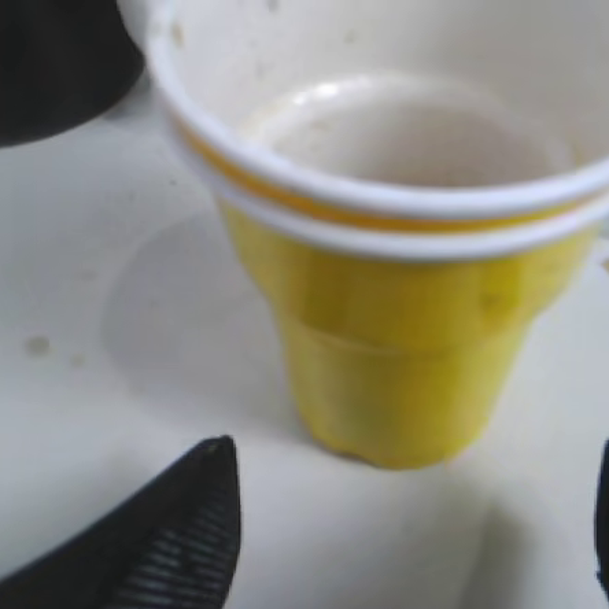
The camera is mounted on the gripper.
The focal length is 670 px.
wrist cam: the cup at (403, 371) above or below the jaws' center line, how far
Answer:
up by 29 mm
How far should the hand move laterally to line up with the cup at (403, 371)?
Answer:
left by 2 mm
